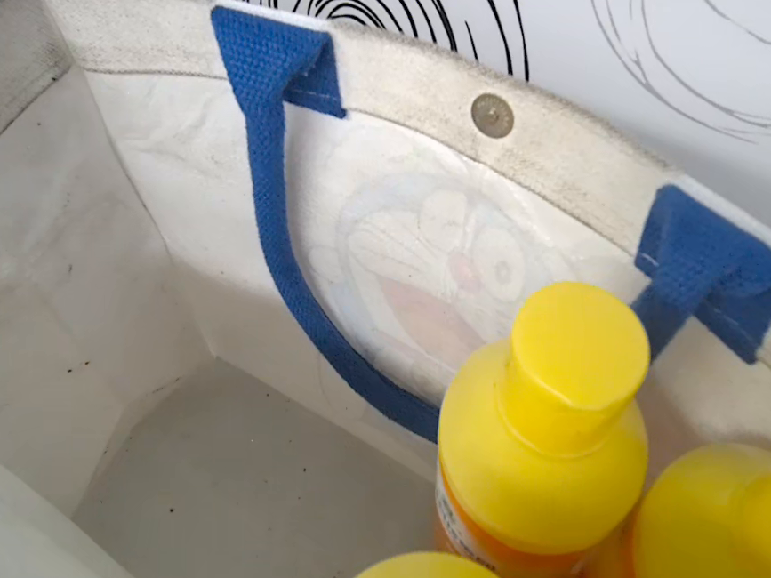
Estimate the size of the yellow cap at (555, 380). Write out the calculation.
Actual span: about 3.5 cm
Edge pixels: (517, 434), (616, 298)
Span in the image = sqrt((616 - 517)^2 + (434 - 298)^2) = 168 px
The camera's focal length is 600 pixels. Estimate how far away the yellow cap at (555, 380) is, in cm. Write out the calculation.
Depth = focal length * actual span / span in the image = 600 * 3.5 / 168 = 12.5 cm
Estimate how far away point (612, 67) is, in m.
0.401
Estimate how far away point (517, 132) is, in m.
0.179
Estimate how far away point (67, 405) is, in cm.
26.3
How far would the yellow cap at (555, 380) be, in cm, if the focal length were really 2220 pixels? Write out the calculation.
Depth = focal length * actual span / span in the image = 2220 * 3.5 / 168 = 46.2 cm
